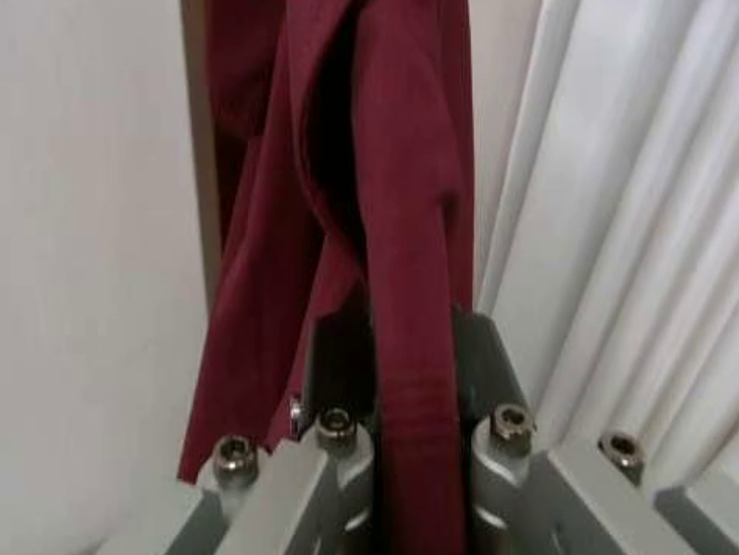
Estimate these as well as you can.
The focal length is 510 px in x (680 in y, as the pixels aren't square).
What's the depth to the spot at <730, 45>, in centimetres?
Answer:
44.9 cm
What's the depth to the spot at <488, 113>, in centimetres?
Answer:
73.6 cm
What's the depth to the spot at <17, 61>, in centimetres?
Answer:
39.2 cm
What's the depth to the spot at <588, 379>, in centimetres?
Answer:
63.9 cm
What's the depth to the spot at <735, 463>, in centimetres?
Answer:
51.5 cm
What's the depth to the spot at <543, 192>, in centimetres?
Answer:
68.2 cm
